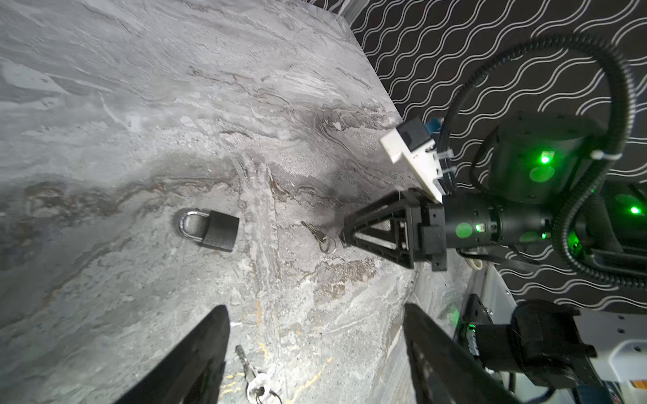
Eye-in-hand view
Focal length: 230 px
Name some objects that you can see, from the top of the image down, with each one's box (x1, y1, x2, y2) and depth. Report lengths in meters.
black padlock: [178, 210, 239, 252]; 0.209 m
small metal key: [301, 221, 337, 254]; 0.296 m
small metal key: [235, 345, 271, 404]; 0.191 m

